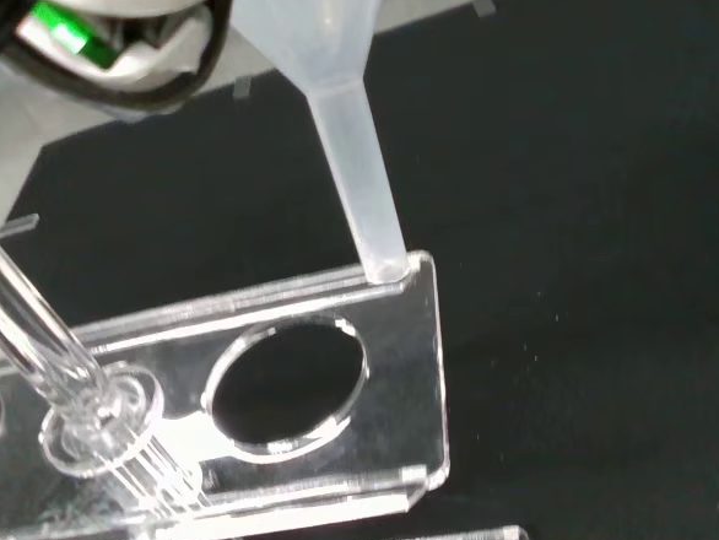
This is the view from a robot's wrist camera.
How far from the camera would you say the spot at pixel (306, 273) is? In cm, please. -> Looks like 52.6 cm.
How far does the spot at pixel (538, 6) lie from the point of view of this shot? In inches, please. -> It's 28.0 in away.
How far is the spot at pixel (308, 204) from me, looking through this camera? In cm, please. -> Roughly 58.8 cm from the viewpoint.
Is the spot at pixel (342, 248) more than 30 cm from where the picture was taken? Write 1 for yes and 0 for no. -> 1
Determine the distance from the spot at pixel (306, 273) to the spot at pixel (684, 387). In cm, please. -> Best guess: 25.6 cm.
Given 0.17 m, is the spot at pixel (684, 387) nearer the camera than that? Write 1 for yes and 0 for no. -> 0
